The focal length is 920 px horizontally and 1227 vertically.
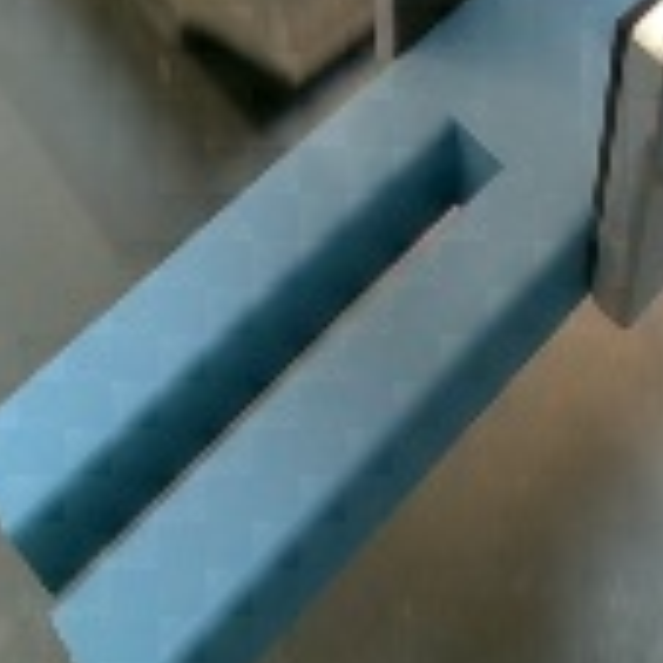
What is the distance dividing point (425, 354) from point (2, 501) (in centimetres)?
5.2

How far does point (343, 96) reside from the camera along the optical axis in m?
0.253

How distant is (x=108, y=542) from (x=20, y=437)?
1.5cm

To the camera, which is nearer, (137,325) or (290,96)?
(137,325)

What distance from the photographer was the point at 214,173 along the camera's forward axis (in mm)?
246

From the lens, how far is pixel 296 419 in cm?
11.6

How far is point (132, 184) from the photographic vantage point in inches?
9.73

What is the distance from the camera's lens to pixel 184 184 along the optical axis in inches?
9.66

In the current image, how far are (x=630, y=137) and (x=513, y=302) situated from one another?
23 millimetres

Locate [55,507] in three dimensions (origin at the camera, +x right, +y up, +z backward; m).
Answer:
(-0.033, -0.016, -0.116)

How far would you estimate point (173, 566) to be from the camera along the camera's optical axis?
0.109 meters

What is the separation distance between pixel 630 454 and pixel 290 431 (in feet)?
0.347

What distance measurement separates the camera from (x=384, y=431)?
11.5 cm

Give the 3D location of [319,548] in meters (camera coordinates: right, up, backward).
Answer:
(-0.001, -0.020, -0.114)

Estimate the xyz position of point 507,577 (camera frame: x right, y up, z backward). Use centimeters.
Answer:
(3.6, -3.8, -18.5)

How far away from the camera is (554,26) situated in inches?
5.60

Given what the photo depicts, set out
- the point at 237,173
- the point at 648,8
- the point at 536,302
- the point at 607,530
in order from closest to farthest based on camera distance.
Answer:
1. the point at 648,8
2. the point at 536,302
3. the point at 607,530
4. the point at 237,173

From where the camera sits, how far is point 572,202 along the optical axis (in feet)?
0.411

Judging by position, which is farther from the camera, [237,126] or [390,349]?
[237,126]

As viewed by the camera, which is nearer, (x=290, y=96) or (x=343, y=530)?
(x=343, y=530)

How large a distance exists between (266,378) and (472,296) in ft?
0.101

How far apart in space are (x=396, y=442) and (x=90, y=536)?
0.130ft

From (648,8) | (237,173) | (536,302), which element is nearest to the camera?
(648,8)
